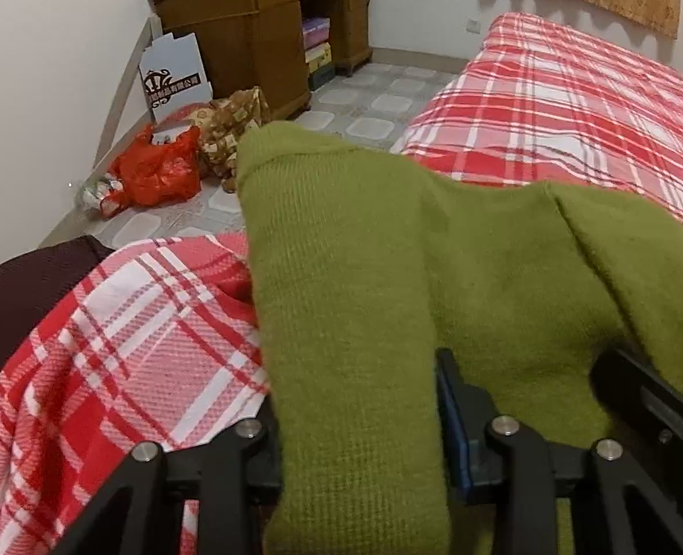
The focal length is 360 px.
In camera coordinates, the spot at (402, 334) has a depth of 9.3 cm.
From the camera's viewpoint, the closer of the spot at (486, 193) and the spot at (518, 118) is the spot at (486, 193).
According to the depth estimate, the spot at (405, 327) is 9.4 cm from the camera.
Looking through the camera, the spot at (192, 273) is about 17.8 cm away.
